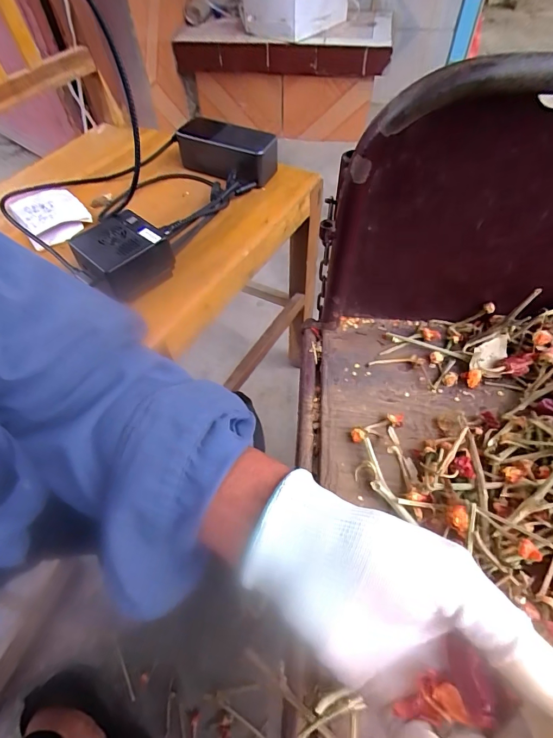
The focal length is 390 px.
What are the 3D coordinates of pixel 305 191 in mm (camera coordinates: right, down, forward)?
(38, -237, 527)

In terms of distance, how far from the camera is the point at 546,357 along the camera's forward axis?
0.34 m

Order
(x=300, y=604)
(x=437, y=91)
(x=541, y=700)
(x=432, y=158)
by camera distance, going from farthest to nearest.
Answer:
(x=432, y=158), (x=437, y=91), (x=300, y=604), (x=541, y=700)

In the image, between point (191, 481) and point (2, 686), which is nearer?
point (191, 481)

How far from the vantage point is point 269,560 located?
0.636ft

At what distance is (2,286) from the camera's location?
0.24 metres

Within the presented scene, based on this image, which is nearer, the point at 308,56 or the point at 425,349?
the point at 425,349

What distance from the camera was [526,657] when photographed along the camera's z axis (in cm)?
14.9

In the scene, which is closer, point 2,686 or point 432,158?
point 432,158

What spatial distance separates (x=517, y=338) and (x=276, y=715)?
575 mm

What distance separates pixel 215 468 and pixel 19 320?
15.2 centimetres

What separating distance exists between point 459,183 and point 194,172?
401mm

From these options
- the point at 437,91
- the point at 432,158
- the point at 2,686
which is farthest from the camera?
the point at 2,686

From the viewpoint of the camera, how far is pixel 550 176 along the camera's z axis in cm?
26.3

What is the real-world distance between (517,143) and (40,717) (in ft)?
2.44

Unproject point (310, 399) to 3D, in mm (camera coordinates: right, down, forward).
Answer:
(31, 28, 361)

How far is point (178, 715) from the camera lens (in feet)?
1.80

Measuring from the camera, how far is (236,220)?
494 mm

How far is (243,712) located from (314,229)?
69.4 cm

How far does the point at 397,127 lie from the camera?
235mm

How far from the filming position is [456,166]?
25.8 cm

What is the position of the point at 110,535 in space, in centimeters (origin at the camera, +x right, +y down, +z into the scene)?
(-9.9, 10.0, 23.7)

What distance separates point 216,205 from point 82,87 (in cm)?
34.9
